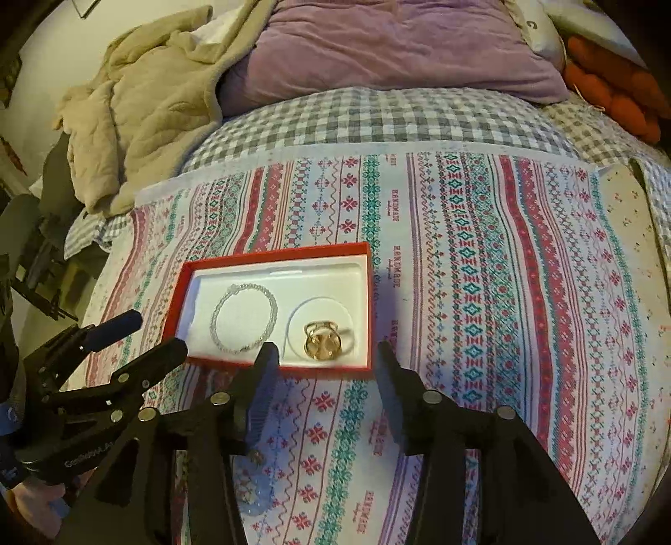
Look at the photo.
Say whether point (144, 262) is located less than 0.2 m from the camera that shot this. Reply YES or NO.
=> NO
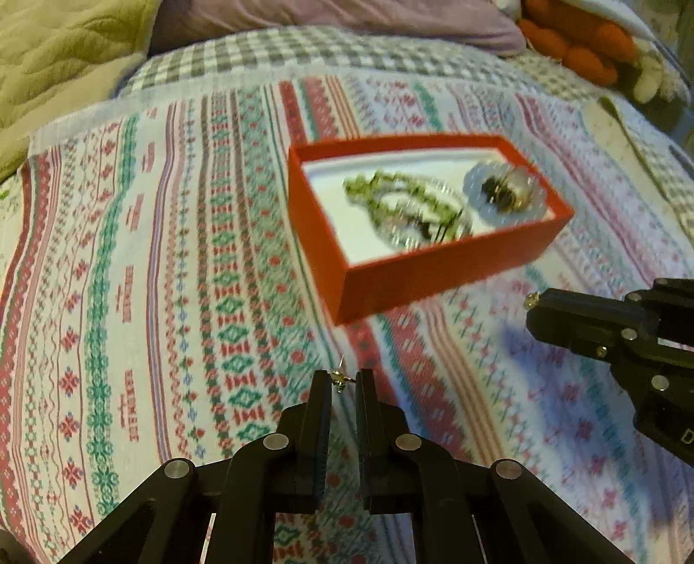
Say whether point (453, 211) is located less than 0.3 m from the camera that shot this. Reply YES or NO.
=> YES
